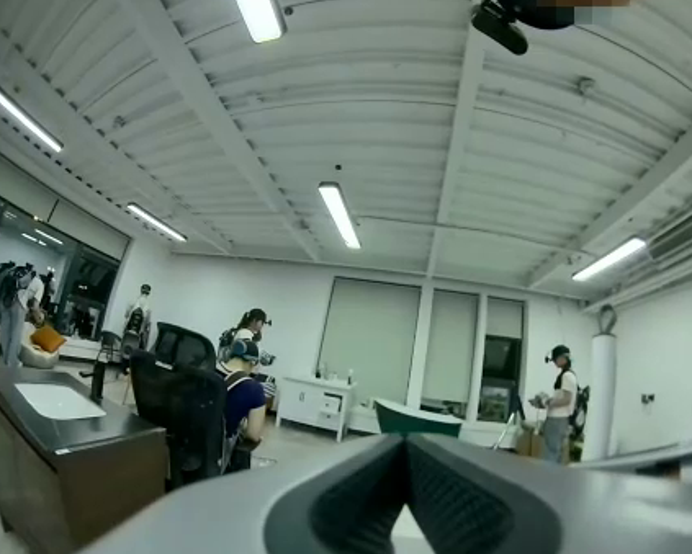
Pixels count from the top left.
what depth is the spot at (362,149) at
Depth: 80.3 inches.
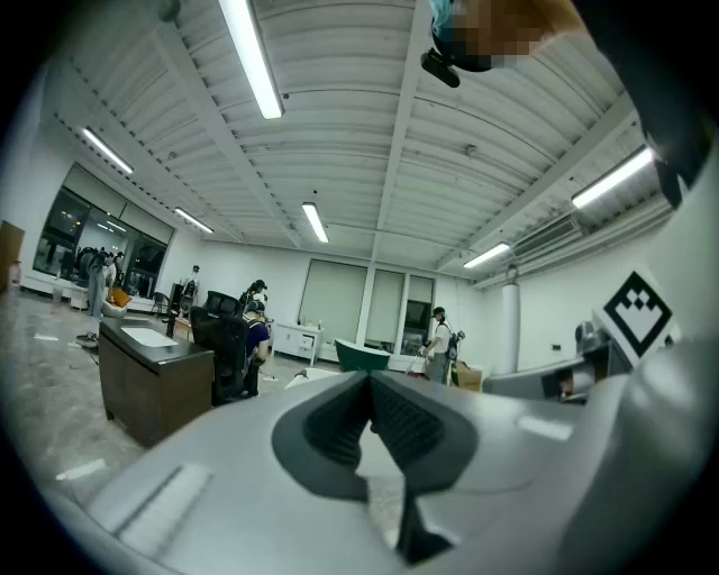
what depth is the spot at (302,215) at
Depth: 113.2 inches.
